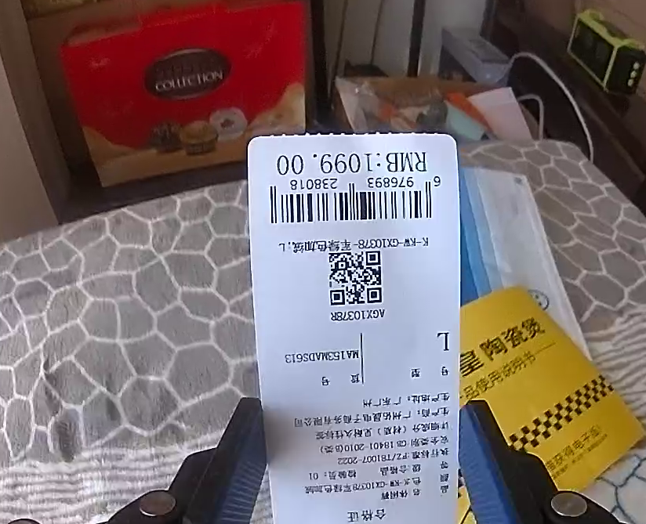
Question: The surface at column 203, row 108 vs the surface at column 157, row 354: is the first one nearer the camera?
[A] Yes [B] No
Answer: B

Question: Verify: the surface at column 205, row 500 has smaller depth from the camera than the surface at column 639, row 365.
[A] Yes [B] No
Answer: A

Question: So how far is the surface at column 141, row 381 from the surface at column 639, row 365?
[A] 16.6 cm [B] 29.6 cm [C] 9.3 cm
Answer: B

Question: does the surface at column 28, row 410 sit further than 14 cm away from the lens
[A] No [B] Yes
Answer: B

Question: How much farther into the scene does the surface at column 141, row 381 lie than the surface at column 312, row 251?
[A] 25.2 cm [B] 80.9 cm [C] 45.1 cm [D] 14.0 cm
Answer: D

